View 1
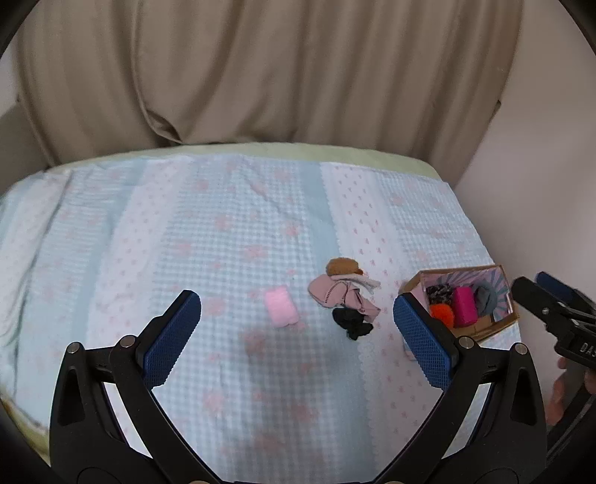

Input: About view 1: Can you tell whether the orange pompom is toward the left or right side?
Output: right
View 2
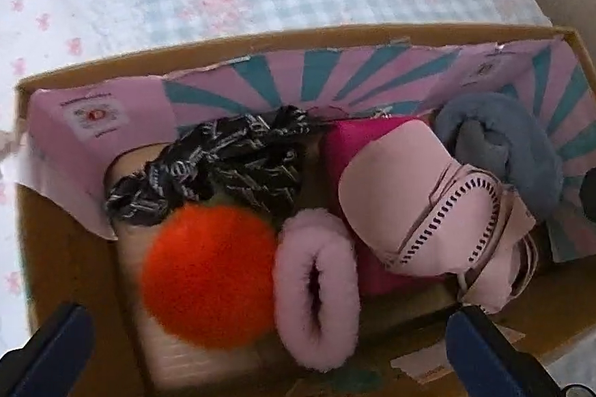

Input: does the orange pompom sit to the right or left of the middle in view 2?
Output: left
